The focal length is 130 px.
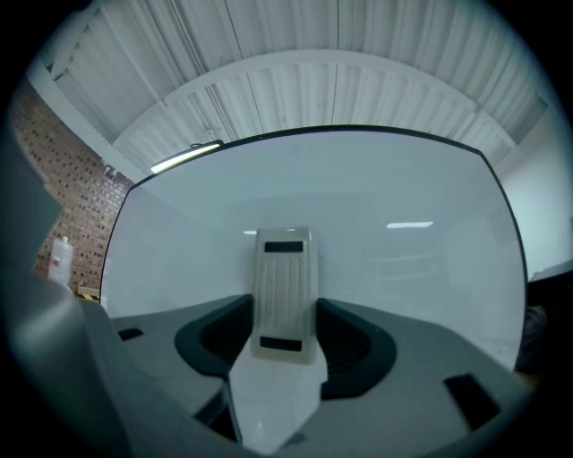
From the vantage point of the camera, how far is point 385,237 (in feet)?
0.421

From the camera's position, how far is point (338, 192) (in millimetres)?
161

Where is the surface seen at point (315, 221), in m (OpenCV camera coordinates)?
(0.036, -0.006, 0.154)

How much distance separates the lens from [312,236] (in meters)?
0.106

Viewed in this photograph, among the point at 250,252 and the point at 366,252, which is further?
the point at 250,252

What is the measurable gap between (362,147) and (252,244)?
0.223m

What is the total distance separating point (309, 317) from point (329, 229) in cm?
9.1

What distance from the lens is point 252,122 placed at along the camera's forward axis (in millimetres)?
1250

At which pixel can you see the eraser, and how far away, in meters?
[284, 285], 0.099 meters

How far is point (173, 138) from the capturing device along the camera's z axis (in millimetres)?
1311

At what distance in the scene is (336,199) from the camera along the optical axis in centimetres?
15.8

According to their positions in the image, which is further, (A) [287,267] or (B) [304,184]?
(B) [304,184]

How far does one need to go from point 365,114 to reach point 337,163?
5.083 ft

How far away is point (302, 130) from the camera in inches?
8.74

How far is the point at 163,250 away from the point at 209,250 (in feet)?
0.394

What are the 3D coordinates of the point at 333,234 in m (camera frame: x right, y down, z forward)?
(0.054, 0.009, 0.143)

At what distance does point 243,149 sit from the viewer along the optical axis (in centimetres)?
23.9
